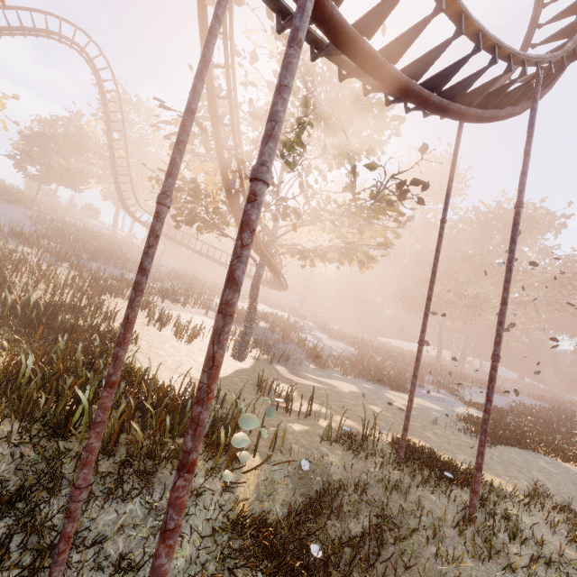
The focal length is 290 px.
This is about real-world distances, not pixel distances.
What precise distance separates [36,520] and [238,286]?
4844 millimetres

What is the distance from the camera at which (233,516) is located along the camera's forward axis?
5.21 meters

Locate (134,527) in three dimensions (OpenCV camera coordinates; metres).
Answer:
(-2.42, 3.77, 4.55)

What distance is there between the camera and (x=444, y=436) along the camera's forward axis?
1309cm

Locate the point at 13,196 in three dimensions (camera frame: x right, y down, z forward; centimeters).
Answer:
(-3845, -1282, 4041)

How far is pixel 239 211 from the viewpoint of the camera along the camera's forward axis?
1537 cm

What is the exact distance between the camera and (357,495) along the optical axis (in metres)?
6.99

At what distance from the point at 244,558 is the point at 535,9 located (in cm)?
1877

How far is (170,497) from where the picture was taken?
2.37m

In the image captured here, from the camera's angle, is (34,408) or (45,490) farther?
(34,408)

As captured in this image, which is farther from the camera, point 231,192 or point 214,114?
point 231,192

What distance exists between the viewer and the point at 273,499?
671 centimetres

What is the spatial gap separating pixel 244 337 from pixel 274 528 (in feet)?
39.2

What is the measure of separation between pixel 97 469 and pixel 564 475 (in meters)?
16.9

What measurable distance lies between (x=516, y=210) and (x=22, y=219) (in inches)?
1697

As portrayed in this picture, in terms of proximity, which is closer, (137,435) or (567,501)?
(137,435)

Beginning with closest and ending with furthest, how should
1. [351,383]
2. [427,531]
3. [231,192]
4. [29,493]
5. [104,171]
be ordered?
[29,493], [427,531], [231,192], [351,383], [104,171]

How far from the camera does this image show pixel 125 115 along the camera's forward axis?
54.1 meters

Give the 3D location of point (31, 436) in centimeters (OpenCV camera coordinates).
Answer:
(-473, 272, 530)

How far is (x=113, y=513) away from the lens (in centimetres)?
482

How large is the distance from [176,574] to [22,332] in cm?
1175

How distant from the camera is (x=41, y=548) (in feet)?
13.4

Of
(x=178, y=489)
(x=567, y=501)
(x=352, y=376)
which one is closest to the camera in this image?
(x=178, y=489)
